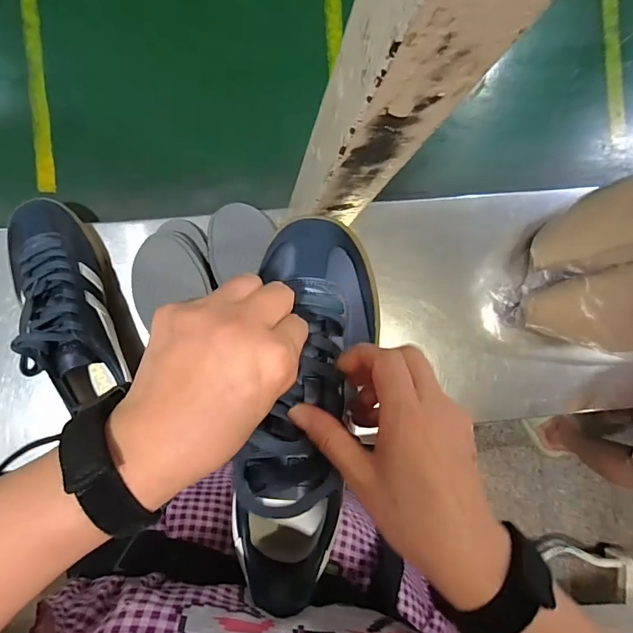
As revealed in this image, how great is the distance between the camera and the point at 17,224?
1.397ft

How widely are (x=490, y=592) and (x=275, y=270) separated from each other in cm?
21.6

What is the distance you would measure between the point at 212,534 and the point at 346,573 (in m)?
0.111

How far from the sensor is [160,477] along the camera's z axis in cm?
19.4

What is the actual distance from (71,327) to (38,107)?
0.296 m

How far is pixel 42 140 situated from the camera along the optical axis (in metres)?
0.494

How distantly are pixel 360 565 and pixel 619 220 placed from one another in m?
0.405

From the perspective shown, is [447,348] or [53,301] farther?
[447,348]

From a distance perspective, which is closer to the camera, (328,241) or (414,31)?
(414,31)

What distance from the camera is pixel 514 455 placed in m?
1.475

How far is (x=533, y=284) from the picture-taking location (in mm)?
527

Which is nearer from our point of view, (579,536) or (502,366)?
(502,366)

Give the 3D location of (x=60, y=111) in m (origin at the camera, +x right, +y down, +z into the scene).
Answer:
(-0.299, -0.237, 0.505)

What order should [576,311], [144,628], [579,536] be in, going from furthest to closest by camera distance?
[579,536] → [576,311] → [144,628]

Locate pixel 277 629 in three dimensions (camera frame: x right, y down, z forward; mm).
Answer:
(-22, 172, 229)

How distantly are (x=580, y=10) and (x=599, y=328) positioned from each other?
0.438 m

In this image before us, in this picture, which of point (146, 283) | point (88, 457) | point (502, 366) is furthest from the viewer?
point (502, 366)

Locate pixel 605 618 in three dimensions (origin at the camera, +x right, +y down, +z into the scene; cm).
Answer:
(83.0, 88.3, 132.3)

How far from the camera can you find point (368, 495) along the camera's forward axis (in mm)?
233

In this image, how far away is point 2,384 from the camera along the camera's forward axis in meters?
0.450

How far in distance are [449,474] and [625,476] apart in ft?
5.123

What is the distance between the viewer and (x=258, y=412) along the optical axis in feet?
0.665

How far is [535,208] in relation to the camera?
0.567 meters
